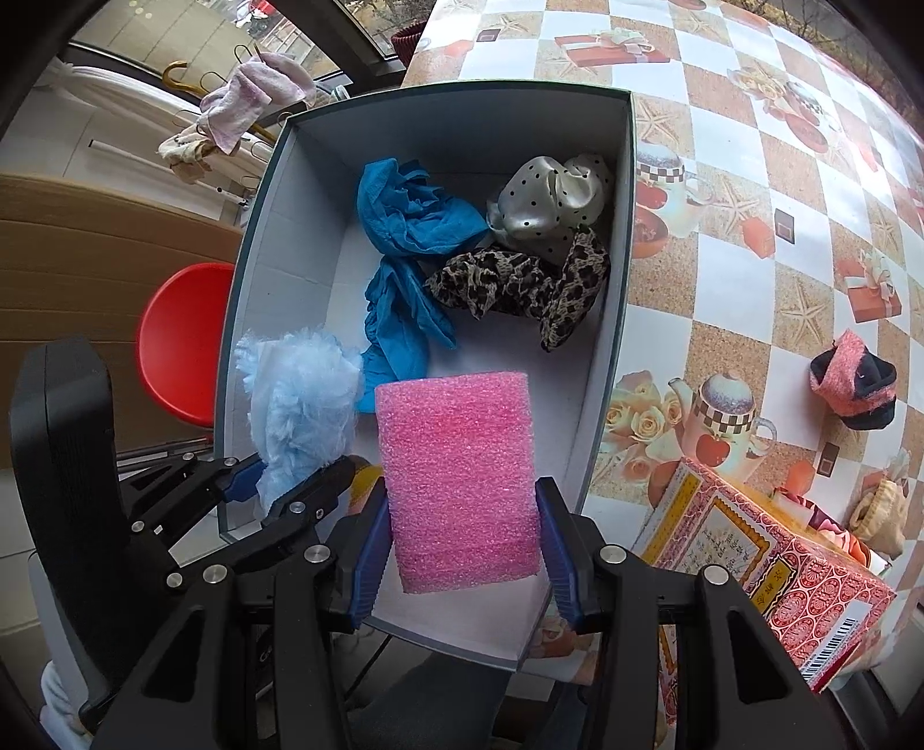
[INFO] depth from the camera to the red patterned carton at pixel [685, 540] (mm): 143
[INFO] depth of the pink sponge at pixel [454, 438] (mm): 111
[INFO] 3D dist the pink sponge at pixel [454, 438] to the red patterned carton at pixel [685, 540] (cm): 13.1
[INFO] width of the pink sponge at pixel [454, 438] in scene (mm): 47
